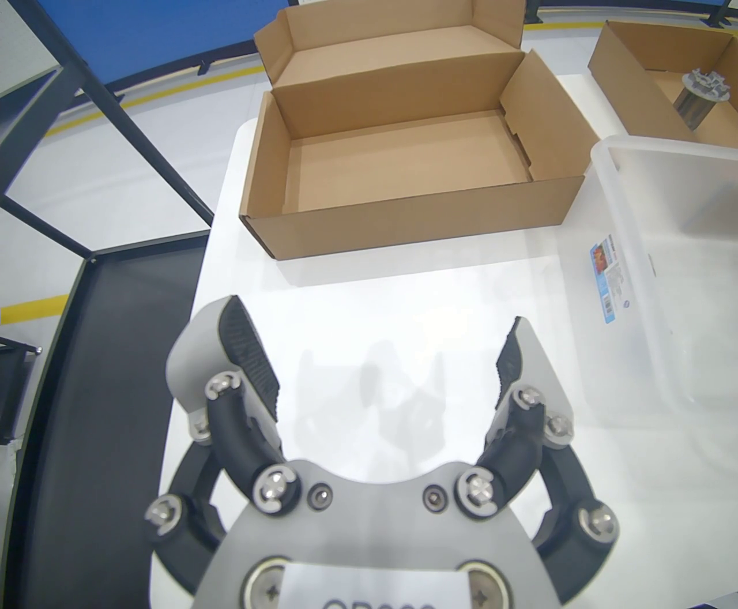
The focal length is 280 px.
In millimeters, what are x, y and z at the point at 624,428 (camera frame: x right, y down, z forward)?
(197, 92, 195)

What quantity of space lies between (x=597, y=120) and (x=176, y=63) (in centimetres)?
203.7

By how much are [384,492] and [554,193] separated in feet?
0.88

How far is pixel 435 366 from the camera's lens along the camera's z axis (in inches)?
9.09

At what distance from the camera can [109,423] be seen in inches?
16.18

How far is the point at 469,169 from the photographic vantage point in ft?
1.03

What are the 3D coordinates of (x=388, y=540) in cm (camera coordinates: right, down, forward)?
(0.5, 4.7, 5.3)

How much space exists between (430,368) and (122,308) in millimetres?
587

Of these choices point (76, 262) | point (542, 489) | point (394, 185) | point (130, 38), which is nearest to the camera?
point (542, 489)

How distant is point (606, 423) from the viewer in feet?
0.65

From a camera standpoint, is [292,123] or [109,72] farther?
[109,72]

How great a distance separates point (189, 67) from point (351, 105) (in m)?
1.81

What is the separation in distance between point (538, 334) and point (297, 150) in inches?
13.78

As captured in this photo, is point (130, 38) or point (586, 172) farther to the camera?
point (130, 38)

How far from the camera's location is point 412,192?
30.6cm

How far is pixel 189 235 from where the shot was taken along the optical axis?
0.54 metres

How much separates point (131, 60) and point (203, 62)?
379 mm

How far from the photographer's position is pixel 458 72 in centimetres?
31.8

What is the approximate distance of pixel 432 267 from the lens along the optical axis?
26.7 centimetres

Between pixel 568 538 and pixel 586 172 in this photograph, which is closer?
pixel 568 538

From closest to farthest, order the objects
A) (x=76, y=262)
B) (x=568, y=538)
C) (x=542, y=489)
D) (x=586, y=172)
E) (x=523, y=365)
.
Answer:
(x=568, y=538) < (x=523, y=365) < (x=542, y=489) < (x=586, y=172) < (x=76, y=262)

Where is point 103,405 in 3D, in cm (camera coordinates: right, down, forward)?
(-42.8, 16.1, 42.5)

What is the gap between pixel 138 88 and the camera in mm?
1496
